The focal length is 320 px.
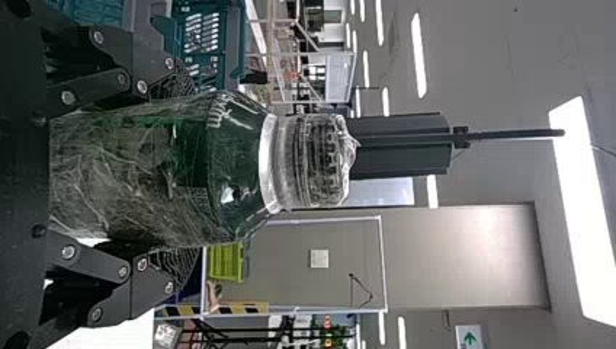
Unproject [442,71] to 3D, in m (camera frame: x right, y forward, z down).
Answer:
(1.542, 3.736, -1.203)

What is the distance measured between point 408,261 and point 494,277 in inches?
22.89

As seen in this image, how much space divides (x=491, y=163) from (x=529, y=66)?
834 millimetres

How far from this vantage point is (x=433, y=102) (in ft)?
13.045

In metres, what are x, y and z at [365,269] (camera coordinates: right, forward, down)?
(0.364, 2.177, 0.667)

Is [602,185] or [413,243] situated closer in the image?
[602,185]

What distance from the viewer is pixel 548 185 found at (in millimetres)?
2069

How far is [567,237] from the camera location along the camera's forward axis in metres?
1.918

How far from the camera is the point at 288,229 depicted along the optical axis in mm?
2256

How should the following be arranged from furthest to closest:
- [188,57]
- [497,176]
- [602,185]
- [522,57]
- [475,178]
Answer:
[475,178], [497,176], [522,57], [602,185], [188,57]

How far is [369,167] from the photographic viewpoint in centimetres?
165.6

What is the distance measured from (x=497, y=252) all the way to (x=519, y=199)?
49.7 cm

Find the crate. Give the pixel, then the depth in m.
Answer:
(204, 41), 0.673 m

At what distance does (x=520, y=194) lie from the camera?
2343mm

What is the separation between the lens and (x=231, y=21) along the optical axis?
0.671m

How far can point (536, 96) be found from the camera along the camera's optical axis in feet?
7.171

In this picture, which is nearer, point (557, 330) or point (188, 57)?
point (188, 57)

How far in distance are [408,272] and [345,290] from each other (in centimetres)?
45.3
